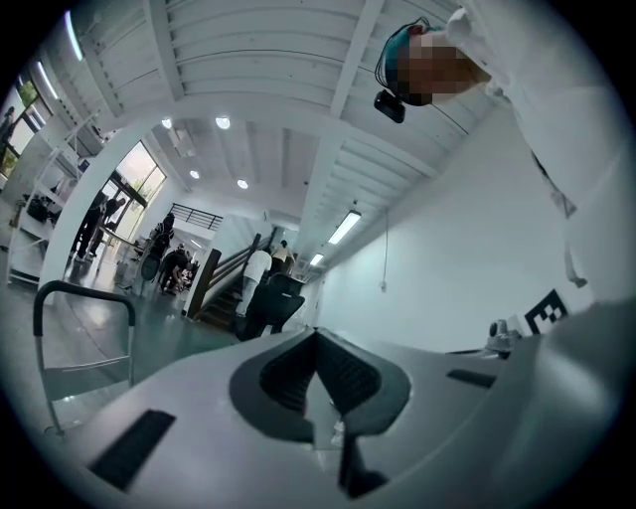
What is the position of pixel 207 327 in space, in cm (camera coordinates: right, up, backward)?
(-176.0, -115.4, -192.1)

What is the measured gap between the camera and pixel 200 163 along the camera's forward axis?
502.1cm

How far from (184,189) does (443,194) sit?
895.0cm

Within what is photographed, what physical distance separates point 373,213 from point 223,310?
3205mm

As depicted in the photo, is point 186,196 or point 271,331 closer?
point 271,331

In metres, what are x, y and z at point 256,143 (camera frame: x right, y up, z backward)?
(-2.043, 3.705, -4.113)

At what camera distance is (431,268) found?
1.14 metres

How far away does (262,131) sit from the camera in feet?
12.13

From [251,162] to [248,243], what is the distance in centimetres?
331.0

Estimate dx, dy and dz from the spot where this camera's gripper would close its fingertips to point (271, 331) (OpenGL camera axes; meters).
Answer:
(-0.455, -0.685, -1.207)

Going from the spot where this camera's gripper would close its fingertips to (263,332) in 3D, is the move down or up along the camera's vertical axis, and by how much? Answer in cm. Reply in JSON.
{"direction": "down", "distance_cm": 68.2}

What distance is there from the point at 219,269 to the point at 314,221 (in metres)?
2.18

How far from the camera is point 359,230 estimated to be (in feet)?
9.84

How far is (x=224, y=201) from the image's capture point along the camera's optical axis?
594.1 centimetres

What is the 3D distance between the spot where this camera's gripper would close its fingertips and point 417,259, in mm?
1579

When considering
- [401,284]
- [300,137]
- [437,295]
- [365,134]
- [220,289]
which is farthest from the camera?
[300,137]

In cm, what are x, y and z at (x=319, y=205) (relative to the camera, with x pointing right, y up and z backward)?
(1.9, 88.2, -258.4)

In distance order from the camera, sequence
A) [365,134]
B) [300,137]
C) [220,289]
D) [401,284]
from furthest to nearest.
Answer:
1. [300,137]
2. [220,289]
3. [401,284]
4. [365,134]

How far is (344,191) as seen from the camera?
213.5cm

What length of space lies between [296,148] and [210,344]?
17.303ft

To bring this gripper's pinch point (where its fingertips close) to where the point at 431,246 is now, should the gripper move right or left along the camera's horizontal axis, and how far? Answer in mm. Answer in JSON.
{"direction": "right", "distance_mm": 1044}

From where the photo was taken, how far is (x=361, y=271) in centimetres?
257.9

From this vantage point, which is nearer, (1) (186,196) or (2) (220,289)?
(2) (220,289)

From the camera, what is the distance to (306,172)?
4971 millimetres

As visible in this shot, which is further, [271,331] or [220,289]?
[220,289]

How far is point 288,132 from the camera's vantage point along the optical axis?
3.70 metres

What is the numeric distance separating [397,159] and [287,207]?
18.339 ft
